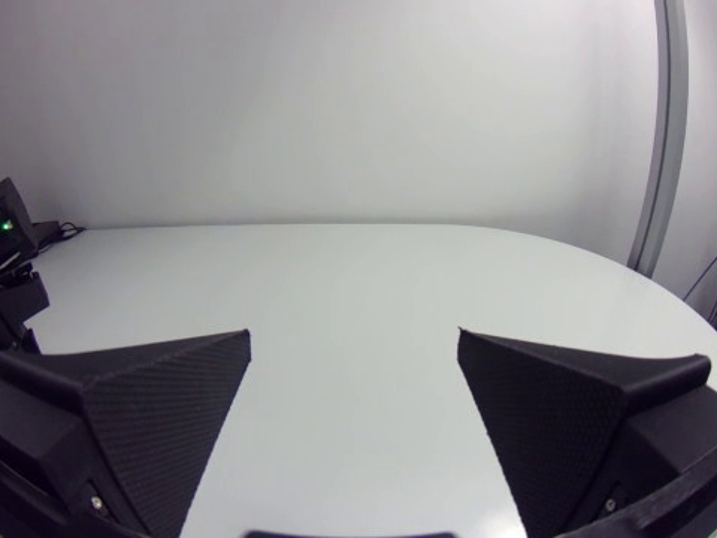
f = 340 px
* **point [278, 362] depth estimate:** 393 millimetres
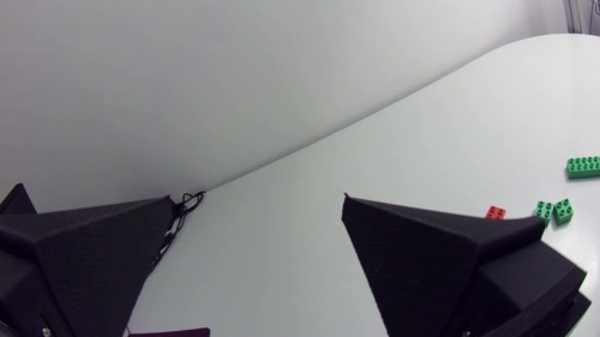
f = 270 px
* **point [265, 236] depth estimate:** 602 millimetres
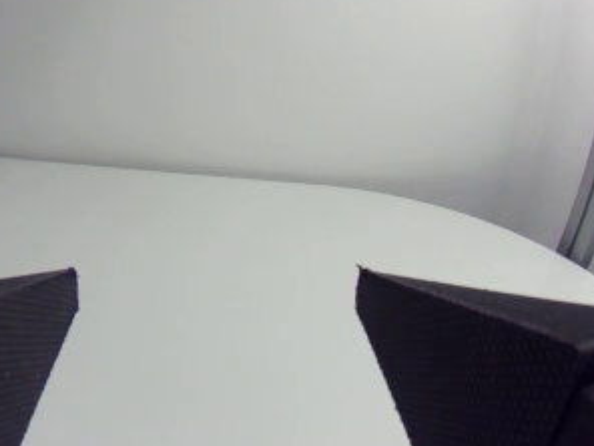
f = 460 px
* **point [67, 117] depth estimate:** 732 millimetres
